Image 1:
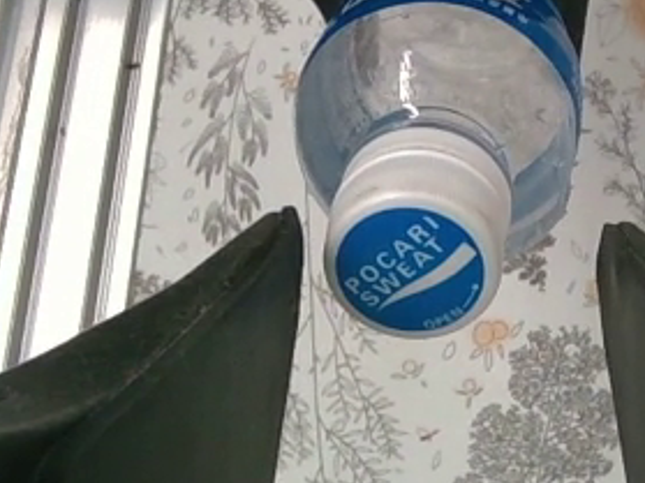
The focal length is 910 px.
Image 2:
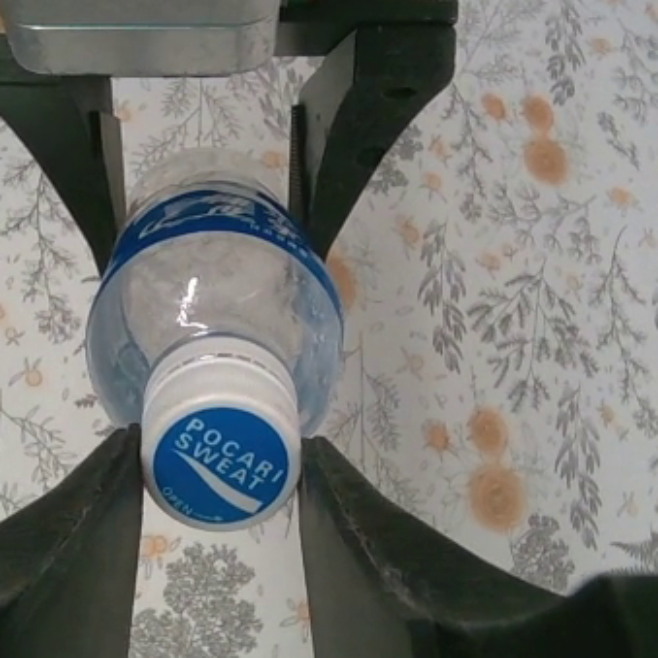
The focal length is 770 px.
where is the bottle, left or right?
left
